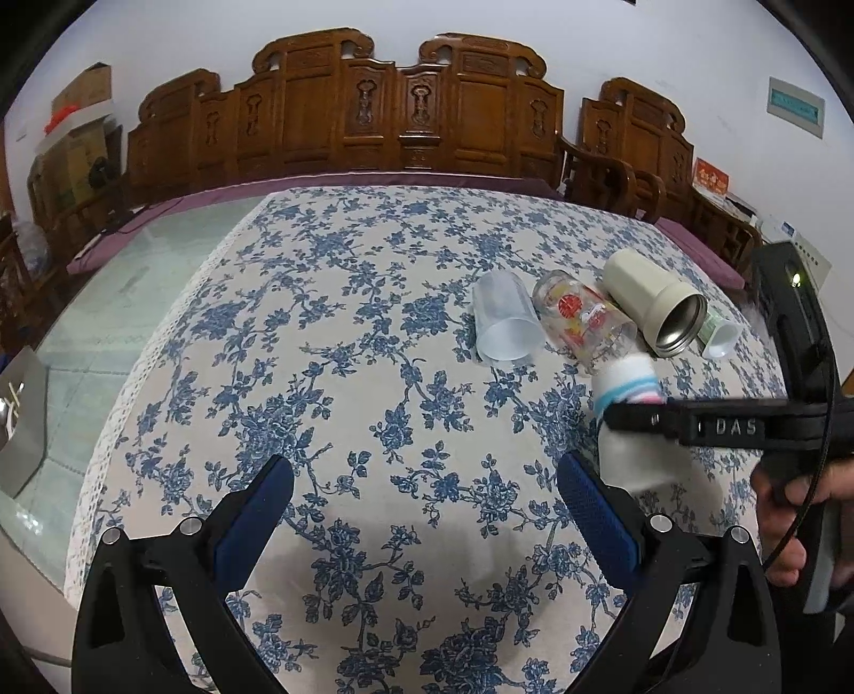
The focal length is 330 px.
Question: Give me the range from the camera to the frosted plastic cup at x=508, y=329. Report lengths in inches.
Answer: About 10.7 inches.

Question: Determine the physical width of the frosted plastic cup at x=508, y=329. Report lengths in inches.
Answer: About 2.0 inches.

